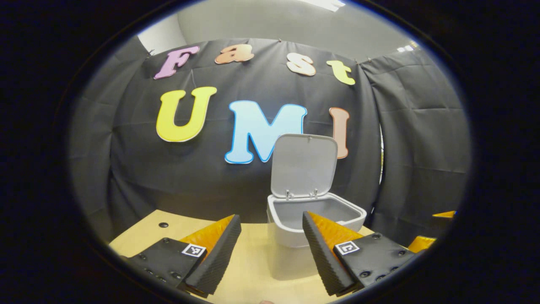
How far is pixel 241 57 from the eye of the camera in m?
0.62

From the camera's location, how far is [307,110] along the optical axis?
0.68m

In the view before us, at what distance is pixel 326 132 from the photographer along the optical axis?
2.305 feet

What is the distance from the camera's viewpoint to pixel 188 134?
0.59 m

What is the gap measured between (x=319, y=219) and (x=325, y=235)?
1.31 inches

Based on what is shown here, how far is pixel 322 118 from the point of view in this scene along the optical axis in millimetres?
695

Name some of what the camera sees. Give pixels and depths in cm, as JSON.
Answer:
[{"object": "bin", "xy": [291, 236], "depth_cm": 19.3}]

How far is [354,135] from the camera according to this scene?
728mm

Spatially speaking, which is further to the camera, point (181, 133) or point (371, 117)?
point (371, 117)

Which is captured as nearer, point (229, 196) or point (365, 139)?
point (229, 196)

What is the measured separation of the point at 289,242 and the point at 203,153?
22.73 inches

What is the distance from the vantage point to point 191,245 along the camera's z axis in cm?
6.2

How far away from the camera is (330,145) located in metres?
0.41

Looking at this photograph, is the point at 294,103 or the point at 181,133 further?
the point at 294,103

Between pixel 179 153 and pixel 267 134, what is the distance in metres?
0.47

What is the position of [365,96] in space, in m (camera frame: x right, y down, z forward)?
(0.737, -0.524, 0.737)

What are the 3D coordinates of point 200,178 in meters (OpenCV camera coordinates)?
(-0.341, 0.123, 0.605)

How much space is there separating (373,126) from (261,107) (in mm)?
819
